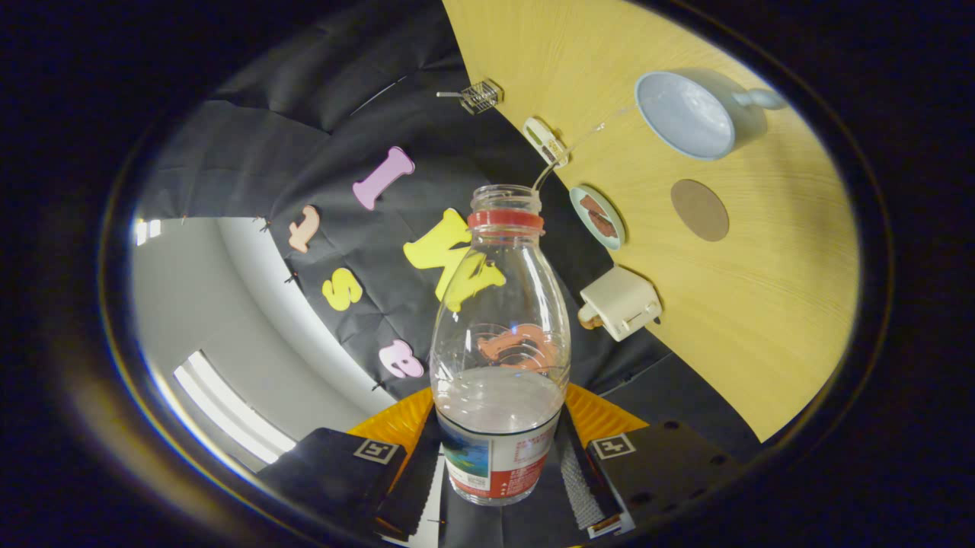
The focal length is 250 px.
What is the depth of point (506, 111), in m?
0.550
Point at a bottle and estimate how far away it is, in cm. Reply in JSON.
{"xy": [499, 347], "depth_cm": 8.7}
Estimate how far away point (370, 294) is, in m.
1.044
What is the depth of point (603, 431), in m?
0.077
